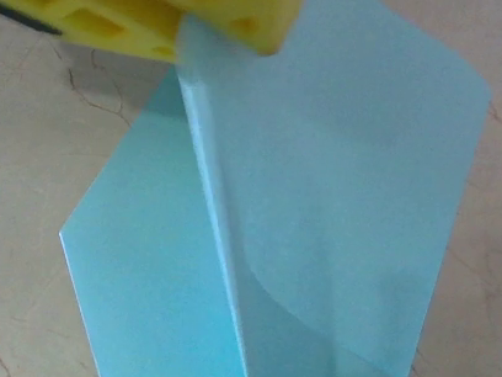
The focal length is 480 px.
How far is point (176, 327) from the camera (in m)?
0.122
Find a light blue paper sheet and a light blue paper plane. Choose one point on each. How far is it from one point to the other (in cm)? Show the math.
Light blue paper sheet: at (138, 235), depth: about 12.9 cm
Light blue paper plane: at (335, 143), depth: about 14.4 cm
Offset in the image plane: about 6.2 cm
Depth offset = 14.4 - 12.9 = 1.5 cm
Straight-line distance = sqrt(offset in the image plane^2 + depth offset^2) = sqrt(6.2^2 + 1.5^2) = 6.4 cm
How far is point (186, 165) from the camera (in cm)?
13.8
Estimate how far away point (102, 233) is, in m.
0.128
